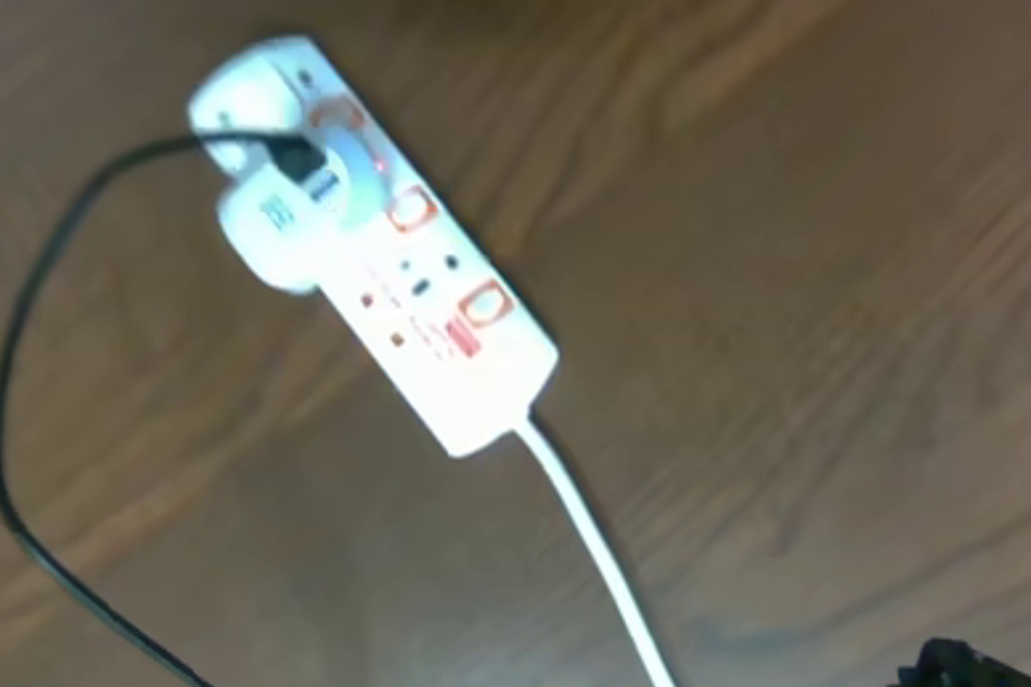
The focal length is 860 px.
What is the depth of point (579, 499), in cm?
38.4
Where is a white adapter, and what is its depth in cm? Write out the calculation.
Position in the image: (351, 234)
Edges: (215, 75), (509, 431)
Span in pixels = sqrt((509 - 215)**2 + (431 - 75)**2) = 462 px
Real span ~ 20.7 cm
Distance from the camera = focal length * real span / span in pixels = 860 * 20.7 / 462 = 38.5 cm
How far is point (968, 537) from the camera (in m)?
0.369
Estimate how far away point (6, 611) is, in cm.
42.8
